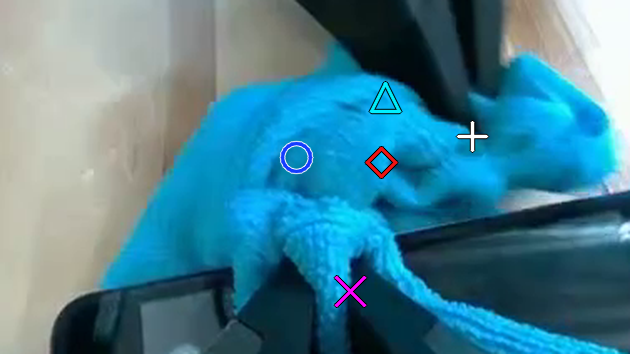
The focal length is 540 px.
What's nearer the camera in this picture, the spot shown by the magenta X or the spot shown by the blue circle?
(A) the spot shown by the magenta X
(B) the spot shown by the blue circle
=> A
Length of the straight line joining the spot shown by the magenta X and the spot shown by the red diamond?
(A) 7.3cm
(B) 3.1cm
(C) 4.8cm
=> C
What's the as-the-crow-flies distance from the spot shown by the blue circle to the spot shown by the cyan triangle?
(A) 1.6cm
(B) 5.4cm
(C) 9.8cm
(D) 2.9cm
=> D
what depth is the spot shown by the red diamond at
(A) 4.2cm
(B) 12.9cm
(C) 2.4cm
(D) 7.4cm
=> B
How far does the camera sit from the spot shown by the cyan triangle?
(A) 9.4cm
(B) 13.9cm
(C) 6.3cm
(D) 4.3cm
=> B
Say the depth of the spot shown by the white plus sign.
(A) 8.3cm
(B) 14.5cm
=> B
